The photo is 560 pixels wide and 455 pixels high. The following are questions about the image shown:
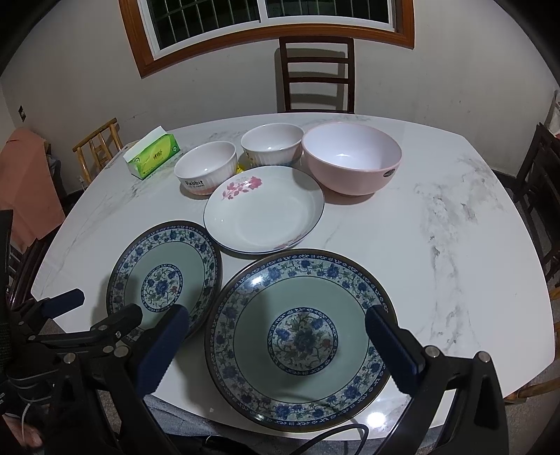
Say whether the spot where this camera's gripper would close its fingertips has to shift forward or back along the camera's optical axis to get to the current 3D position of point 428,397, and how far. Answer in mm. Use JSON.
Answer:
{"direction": "back", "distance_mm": 89}

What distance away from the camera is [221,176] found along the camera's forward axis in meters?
0.32

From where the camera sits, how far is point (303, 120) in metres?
0.52

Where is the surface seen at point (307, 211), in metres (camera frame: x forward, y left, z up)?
(0.303, -0.045, 0.044)

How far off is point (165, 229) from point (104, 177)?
0.53m

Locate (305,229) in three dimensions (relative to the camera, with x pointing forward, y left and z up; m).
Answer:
(0.281, -0.039, 0.017)

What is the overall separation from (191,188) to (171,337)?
0.30 metres

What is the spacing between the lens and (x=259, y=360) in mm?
197

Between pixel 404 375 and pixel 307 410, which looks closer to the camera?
pixel 404 375

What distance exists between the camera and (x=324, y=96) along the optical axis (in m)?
0.96

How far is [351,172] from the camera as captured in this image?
23.8 cm

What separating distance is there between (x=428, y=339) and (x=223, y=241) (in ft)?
0.93

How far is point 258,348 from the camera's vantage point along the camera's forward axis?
0.675 feet

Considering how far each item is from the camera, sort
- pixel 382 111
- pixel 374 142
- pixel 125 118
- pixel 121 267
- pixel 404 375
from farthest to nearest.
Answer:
pixel 125 118, pixel 382 111, pixel 374 142, pixel 121 267, pixel 404 375

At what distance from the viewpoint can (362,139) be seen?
322 mm

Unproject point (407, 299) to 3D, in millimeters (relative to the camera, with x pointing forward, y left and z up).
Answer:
(216, -157, -68)

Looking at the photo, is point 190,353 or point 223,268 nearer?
point 190,353

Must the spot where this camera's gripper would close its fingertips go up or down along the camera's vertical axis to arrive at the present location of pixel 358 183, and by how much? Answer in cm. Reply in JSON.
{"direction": "up", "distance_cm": 11.2}

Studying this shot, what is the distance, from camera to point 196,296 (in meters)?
0.25

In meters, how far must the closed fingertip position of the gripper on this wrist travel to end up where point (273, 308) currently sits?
0.11

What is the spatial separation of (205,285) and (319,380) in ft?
0.56

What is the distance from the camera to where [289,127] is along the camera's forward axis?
37.5cm

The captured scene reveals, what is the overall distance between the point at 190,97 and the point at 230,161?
1.07 meters

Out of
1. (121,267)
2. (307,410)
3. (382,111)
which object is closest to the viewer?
(307,410)

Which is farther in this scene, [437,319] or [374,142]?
[374,142]

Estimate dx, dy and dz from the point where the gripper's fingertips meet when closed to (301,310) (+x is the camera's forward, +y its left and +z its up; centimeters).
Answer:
(9.5, -2.7, -3.7)

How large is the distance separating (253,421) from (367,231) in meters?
0.27
